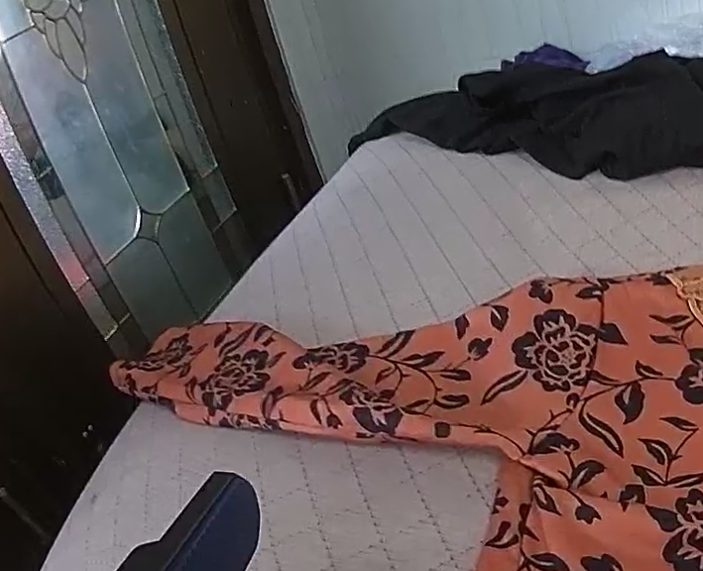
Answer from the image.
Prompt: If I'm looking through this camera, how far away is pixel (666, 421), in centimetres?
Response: 30.9

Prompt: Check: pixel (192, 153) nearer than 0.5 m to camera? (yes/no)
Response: No.

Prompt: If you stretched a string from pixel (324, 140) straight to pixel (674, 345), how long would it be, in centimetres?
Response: 96.6

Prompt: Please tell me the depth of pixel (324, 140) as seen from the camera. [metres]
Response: 1.217

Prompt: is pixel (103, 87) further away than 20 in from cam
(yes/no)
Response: Yes.

